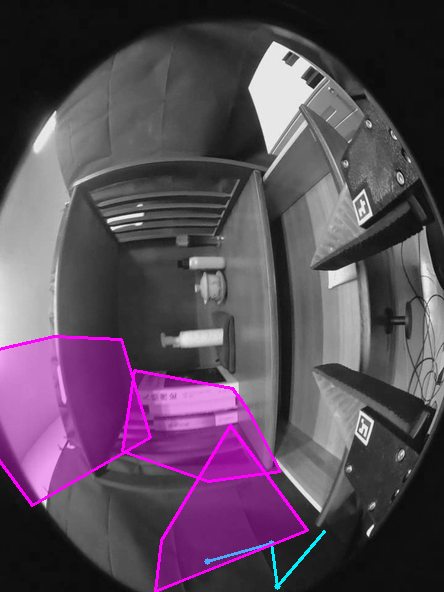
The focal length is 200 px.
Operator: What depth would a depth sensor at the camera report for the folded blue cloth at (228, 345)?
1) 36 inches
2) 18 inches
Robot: 2) 18 inches
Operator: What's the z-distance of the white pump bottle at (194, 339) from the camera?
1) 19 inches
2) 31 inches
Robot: 1) 19 inches
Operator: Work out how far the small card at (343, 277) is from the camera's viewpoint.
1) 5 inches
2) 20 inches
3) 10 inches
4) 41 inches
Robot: 3) 10 inches
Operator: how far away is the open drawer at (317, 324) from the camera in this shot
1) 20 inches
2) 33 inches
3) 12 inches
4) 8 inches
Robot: 3) 12 inches
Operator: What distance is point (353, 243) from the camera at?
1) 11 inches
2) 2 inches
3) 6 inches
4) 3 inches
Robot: 4) 3 inches
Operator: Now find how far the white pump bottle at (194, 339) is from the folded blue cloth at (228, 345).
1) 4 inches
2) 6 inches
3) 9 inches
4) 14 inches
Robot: 1) 4 inches
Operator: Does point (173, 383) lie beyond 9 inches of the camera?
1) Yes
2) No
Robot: 1) Yes
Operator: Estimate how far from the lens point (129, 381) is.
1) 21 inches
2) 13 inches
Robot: 1) 21 inches
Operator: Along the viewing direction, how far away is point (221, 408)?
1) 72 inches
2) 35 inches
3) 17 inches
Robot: 3) 17 inches
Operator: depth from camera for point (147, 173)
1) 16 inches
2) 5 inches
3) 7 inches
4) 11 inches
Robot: 4) 11 inches
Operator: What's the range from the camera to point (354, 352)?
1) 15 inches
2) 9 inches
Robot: 2) 9 inches
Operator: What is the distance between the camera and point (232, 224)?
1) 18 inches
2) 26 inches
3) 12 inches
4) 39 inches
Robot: 1) 18 inches
